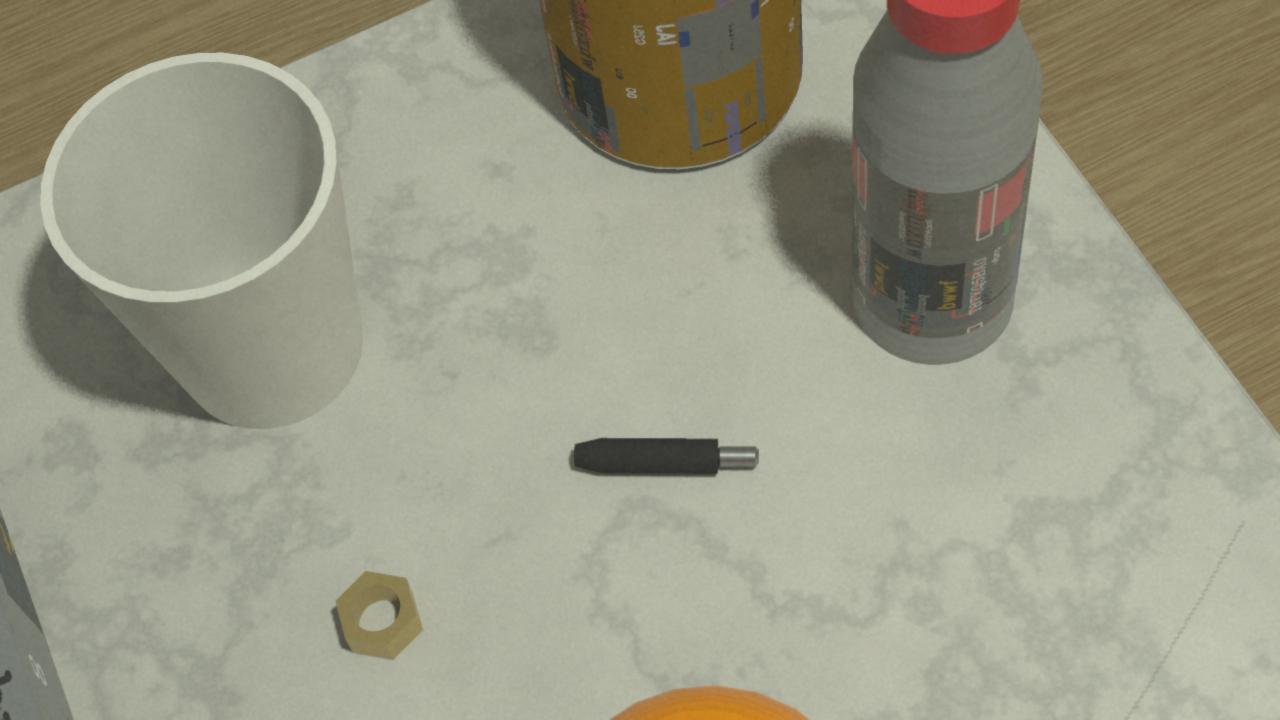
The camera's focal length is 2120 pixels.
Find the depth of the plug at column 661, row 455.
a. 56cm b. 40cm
a. 56cm
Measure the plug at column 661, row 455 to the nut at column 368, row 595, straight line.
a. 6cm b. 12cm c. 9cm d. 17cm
c. 9cm
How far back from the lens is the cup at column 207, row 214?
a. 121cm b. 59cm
b. 59cm
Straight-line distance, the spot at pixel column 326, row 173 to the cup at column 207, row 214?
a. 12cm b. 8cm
b. 8cm
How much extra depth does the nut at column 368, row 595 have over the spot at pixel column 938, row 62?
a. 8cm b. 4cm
a. 8cm
